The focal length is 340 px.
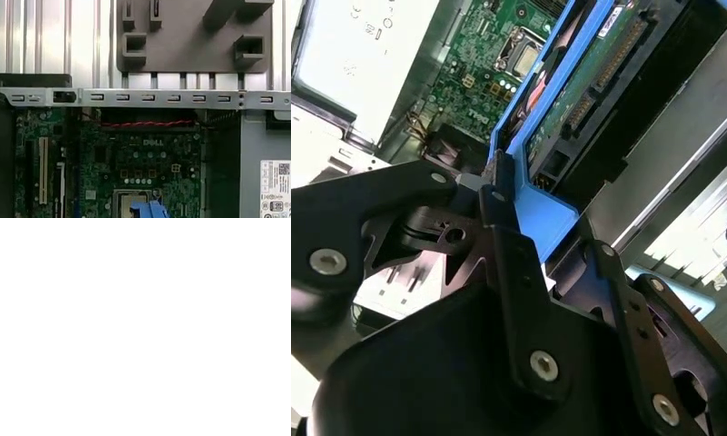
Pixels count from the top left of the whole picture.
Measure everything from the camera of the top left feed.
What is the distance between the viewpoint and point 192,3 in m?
0.480

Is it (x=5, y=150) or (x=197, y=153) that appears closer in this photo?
(x=5, y=150)

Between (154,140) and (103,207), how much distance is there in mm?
110

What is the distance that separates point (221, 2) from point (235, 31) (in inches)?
3.44

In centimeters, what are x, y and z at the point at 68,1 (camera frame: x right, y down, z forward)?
(-10.6, -14.6, 48.3)

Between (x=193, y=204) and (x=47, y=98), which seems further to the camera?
(x=193, y=204)

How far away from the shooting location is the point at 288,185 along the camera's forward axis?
0.310m

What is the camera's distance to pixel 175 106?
0.983 feet

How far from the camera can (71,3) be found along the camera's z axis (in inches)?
19.00

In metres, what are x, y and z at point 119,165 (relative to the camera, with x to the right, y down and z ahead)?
(-0.034, 0.074, 0.445)

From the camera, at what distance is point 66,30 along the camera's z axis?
478 mm

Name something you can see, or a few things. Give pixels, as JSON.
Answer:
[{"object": "processor socket", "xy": [134, 203]}]

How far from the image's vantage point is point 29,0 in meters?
0.481

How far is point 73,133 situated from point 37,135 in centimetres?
4.9

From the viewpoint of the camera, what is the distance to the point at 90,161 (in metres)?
0.445

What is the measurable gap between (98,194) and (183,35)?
240 millimetres

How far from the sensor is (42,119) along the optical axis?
0.447 m

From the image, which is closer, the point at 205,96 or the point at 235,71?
the point at 205,96
